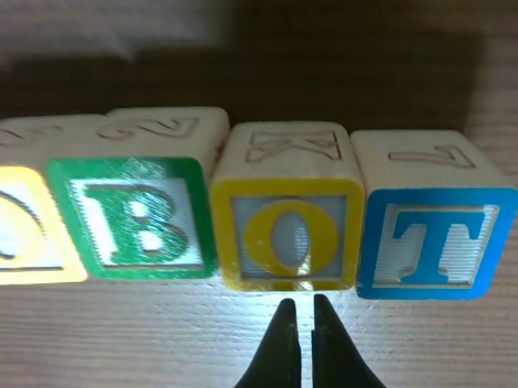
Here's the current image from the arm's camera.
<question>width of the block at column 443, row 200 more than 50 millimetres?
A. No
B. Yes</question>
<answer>A</answer>
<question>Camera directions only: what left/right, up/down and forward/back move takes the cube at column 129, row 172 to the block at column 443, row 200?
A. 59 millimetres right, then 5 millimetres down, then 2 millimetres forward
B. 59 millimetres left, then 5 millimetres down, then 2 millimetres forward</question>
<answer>A</answer>
